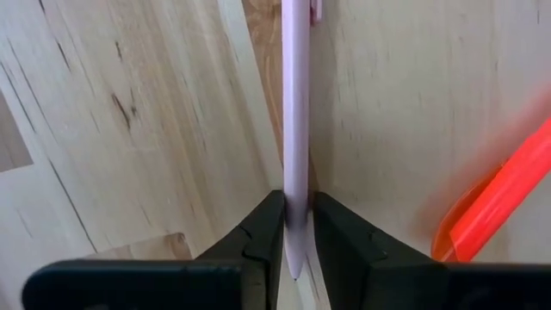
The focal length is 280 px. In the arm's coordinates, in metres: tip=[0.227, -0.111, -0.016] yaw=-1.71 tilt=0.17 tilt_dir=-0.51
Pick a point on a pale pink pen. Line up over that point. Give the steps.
Pale pink pen: pixel (297, 113)
Spot straight below the gripper: (303, 205)
Error right in the picture ≈ -0.003 m
Error up in the picture ≈ 0.037 m
Picture right, in the arm's axes = (cos(yaw), sin(yaw)) = (cos(-1.71), sin(-1.71)) = (-0.139, -0.990)
Picture up, in the arm's axes = (-sin(yaw), cos(yaw)) = (0.990, -0.139)
Move = error right * picture right + error up * picture up = -0.003 * (-0.139, -0.990) + 0.037 * (0.990, -0.139) = (0.037, -0.002) m
New position = tip + move = (0.227, -0.111) + (0.037, -0.002) = (0.264, -0.113) m
Distance to move = sqrt(0.037^2 + (-0.002)^2) = 0.037 m
Lined up already (within 0.02 m)? 0.037 >= 0.02, so no
